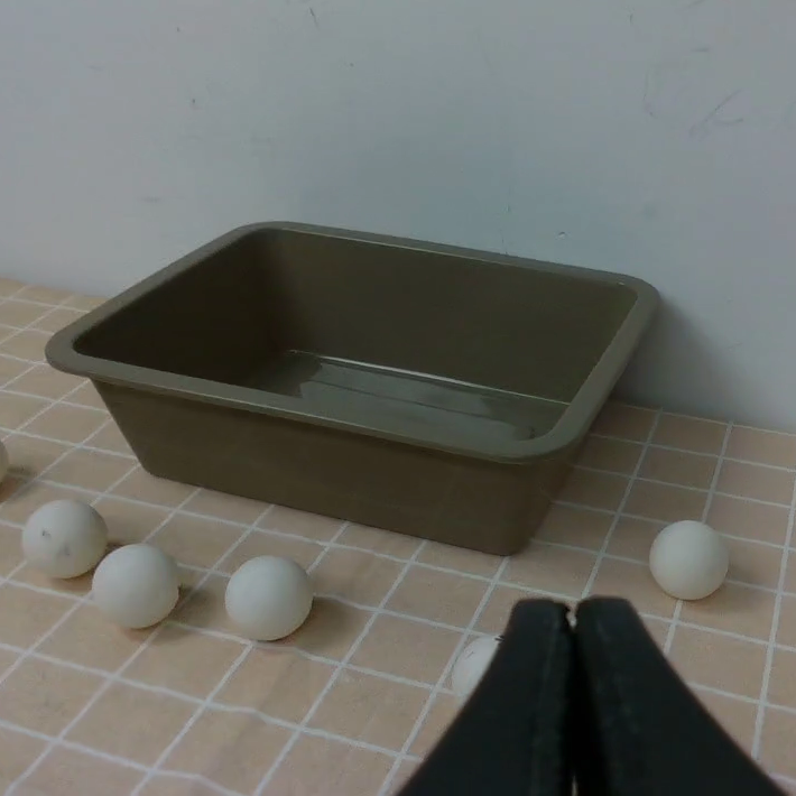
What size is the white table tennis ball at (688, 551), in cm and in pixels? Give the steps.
Physical span: about 4.0 cm
Endpoints: (688, 520), (688, 599)
Span in pixels = 599 - 520 = 79 px
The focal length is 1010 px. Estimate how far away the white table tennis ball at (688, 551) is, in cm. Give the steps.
Depth = focal length * physical span / span in pixels = 1010 * 4.0 / 79 = 51.1 cm
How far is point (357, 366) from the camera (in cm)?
73.3
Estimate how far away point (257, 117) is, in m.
0.695
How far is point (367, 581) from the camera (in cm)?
53.5
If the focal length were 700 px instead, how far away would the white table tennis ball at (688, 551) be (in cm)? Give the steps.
Depth = focal length * physical span / span in pixels = 700 * 4.0 / 79 = 35.4 cm
